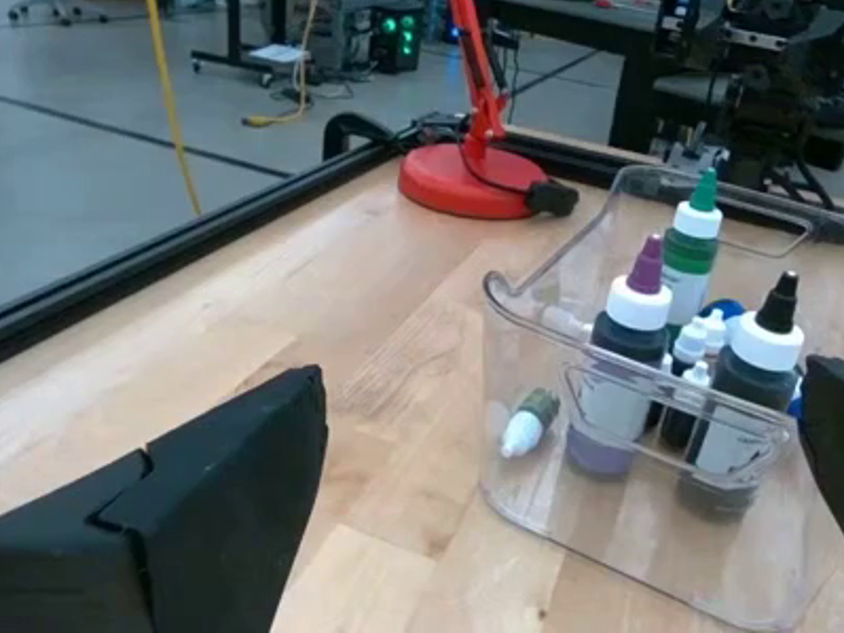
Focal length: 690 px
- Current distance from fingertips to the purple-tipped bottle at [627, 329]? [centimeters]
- 19.0 centimetres
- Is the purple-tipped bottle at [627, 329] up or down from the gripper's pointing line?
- down
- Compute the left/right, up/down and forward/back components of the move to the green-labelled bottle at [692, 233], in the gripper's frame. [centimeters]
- right 10.4 centimetres, down 6.7 centimetres and forward 28.4 centimetres
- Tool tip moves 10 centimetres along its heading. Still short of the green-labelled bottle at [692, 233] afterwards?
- yes
